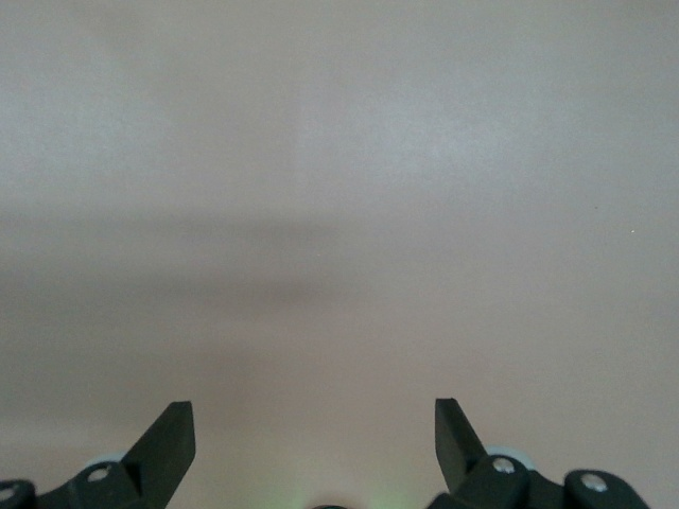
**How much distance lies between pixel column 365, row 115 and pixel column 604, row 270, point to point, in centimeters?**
approximately 42.6 centimeters

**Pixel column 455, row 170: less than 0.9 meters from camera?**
yes

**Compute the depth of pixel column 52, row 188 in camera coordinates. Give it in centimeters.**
approximately 62.8 centimeters

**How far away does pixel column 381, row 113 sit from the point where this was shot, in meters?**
approximately 0.585 meters

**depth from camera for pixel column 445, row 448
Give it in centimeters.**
approximately 14.2 centimeters

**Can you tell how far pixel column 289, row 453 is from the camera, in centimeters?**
approximately 70.0 centimeters

